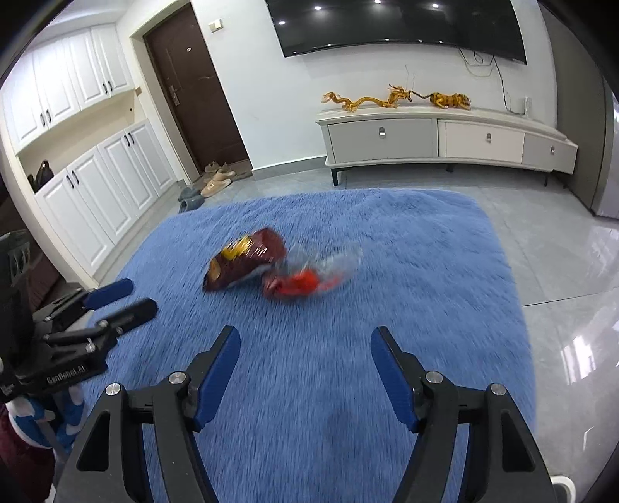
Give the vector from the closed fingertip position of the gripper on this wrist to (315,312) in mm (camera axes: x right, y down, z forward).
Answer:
(7, -1, 67)

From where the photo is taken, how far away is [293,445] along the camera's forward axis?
0.126 m

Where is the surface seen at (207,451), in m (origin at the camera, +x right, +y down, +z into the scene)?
(-0.074, 0.137, 0.129)

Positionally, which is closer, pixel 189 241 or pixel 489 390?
pixel 489 390

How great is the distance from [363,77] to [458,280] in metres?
1.412

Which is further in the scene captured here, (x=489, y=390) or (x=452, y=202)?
(x=452, y=202)

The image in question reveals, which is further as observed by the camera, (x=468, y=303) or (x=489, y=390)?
(x=468, y=303)

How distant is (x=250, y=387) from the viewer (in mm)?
163

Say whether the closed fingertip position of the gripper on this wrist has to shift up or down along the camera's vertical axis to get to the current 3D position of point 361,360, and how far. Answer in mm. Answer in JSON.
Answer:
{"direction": "down", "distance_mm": 28}

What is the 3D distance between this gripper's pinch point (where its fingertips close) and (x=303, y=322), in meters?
0.063

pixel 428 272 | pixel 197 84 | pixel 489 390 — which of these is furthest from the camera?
pixel 197 84

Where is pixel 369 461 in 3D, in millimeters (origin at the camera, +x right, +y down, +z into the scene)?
(39, 118, 107)

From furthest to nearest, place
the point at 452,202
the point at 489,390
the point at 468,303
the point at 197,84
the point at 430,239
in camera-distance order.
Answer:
the point at 197,84 > the point at 452,202 > the point at 430,239 > the point at 468,303 > the point at 489,390

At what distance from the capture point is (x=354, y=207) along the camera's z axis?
279mm

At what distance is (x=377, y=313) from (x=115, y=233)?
6.971 ft

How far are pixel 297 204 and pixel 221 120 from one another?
7.147 feet

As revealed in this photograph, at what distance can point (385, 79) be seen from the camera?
0.992 meters

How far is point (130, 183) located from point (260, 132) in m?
1.279

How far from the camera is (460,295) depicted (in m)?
0.165

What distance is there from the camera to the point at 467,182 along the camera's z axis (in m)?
1.058

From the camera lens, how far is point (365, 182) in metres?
1.249

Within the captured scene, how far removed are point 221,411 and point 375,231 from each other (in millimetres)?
222

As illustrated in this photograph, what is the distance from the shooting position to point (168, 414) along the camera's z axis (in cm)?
5.4

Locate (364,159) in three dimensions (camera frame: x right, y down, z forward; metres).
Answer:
(0.316, -0.588, 1.158)

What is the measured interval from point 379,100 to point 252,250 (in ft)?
4.287

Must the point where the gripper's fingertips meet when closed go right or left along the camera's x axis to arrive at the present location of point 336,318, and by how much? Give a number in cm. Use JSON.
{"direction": "right", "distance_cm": 2.4}

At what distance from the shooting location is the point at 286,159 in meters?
1.527
